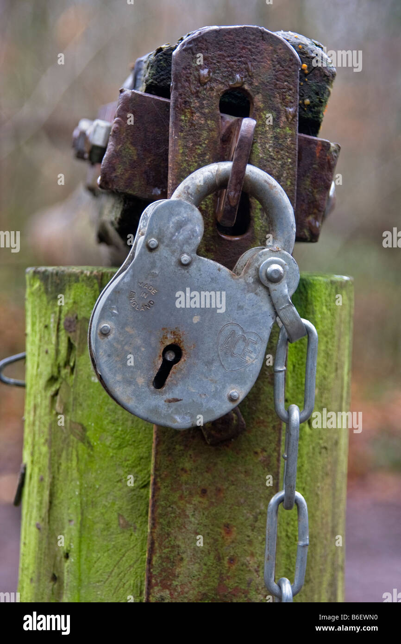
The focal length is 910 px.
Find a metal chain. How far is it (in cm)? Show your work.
Location: (290, 467)
Endpoints: (282, 601), (303, 320)
Size in pixels = √((303 - 282)² + (601 - 320)²) = 282 px
Physical size ≈ 12.2 cm
Distance from the camera = focal length · physical size / size in pixels = 910 · 12.2 / 282 = 39.4 cm
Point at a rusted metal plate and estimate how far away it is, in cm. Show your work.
Location: (153, 159)
Endpoints: (110, 142), (329, 186)
Size in pixels = √((329 - 110)² + (186 - 142)²) = 223 px
Physical size ≈ 10.9 cm
Distance from the camera = focal length · physical size / size in pixels = 910 · 10.9 / 223 = 44.5 cm
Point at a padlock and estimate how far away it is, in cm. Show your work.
Location: (193, 308)
Endpoints: (139, 414), (262, 171)
Size in pixels = √((262 - 139)² + (414 - 171)²) = 272 px
Physical size ≈ 11.7 cm
Distance from the camera = focal length · physical size / size in pixels = 910 · 11.7 / 272 = 39.1 cm
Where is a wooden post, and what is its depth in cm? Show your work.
Location: (120, 455)
Endpoints: (24, 455), (343, 483)
Size in pixels = √((343 - 24)² + (483 - 455)²) = 320 px
Physical size ≈ 16.5 cm
Distance from the camera = focal length · physical size / size in pixels = 910 · 16.5 / 320 = 46.9 cm
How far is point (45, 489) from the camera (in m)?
0.488
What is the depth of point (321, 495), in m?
0.482
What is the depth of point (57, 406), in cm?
48.1
